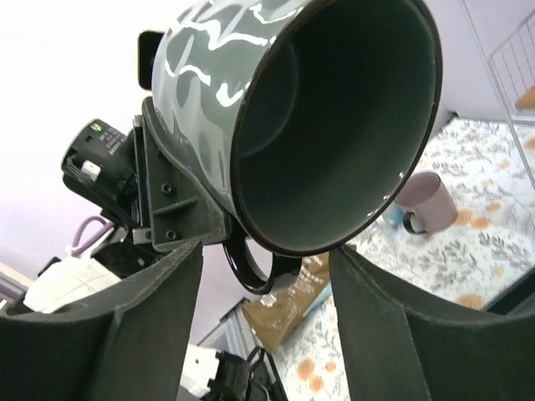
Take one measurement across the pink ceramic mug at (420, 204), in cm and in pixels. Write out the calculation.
True size ≈ 8.6 cm
Endpoints: (403, 210), (449, 195)
Size in the image = sqrt((449 - 403)^2 + (210 - 195)^2) = 48 px
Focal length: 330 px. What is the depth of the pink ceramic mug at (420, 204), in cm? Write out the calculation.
Distance from the camera = focal length * true size / size in the image = 330 * 8.6 / 48 = 59.1 cm
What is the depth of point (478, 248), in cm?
54.3
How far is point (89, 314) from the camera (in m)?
0.07
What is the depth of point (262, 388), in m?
0.61
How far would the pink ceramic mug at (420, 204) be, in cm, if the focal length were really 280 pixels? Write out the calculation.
Distance from the camera = focal length * true size / size in the image = 280 * 8.6 / 48 = 50.2 cm
